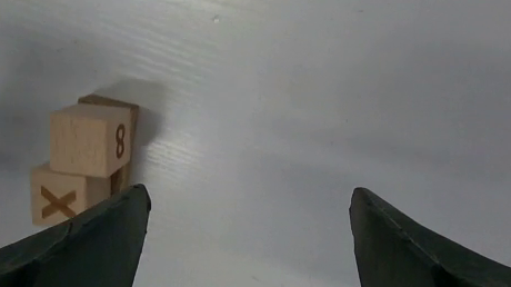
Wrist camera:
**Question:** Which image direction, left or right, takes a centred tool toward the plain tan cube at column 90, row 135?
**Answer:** left

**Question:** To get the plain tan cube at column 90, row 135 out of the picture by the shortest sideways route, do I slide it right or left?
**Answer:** left

